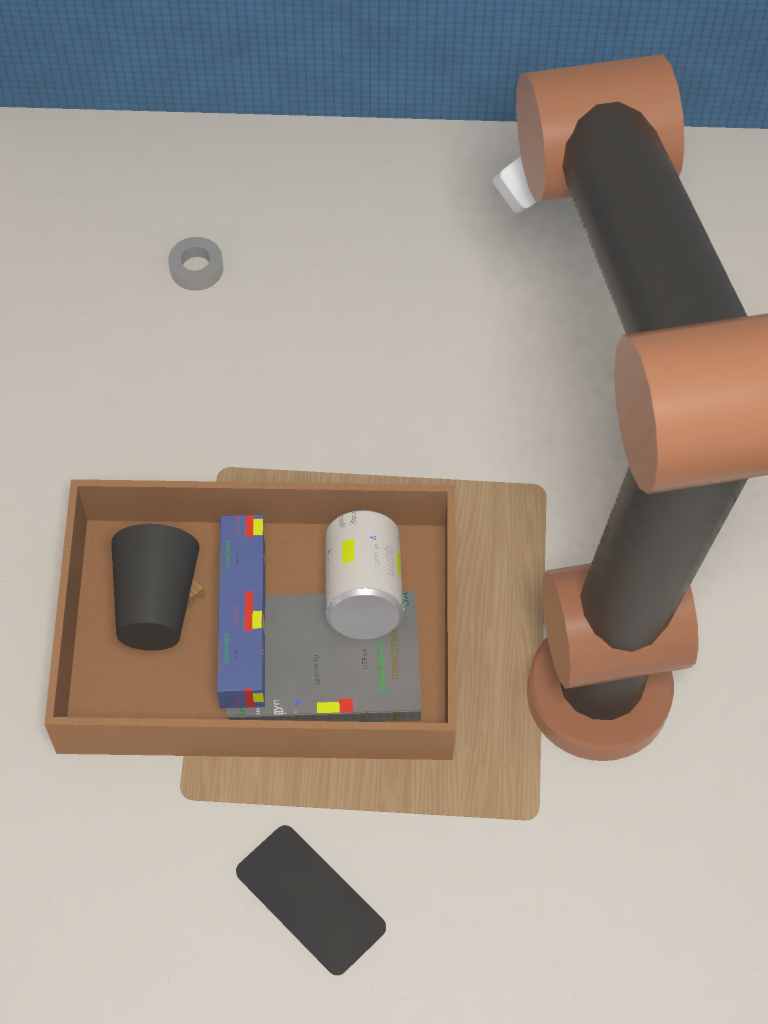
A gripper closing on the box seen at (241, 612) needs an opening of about 4 cm.
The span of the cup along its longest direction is 12 cm.
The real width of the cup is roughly 7 cm.
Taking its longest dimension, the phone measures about 14 cm.
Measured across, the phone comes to 7 cm.
